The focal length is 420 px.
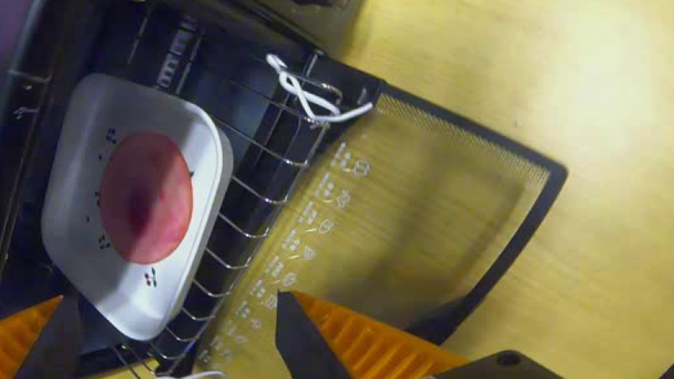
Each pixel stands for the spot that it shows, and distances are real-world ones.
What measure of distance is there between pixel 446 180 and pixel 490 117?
48 millimetres

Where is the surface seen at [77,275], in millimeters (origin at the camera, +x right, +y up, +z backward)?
(-159, -70, -229)

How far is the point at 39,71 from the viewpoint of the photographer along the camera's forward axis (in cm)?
8.4

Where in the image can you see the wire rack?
(256, 179)

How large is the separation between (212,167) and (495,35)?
18.3cm

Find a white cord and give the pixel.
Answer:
(310,102)

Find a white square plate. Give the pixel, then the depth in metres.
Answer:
[116, 270], 0.222 metres

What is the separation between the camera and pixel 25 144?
9.1cm

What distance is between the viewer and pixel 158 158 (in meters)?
0.20

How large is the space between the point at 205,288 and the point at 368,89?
0.16 meters

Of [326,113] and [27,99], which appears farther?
[326,113]

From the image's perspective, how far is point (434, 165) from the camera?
0.796 feet

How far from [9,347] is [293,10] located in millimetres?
191

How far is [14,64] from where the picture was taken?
77mm

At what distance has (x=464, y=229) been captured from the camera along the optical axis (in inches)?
9.34

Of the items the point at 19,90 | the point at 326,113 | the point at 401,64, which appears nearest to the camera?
the point at 19,90

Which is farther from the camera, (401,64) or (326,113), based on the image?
(401,64)

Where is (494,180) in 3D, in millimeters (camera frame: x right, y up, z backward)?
(91, 3, -230)

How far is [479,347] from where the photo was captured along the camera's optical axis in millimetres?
235

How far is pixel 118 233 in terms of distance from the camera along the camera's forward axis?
219 mm
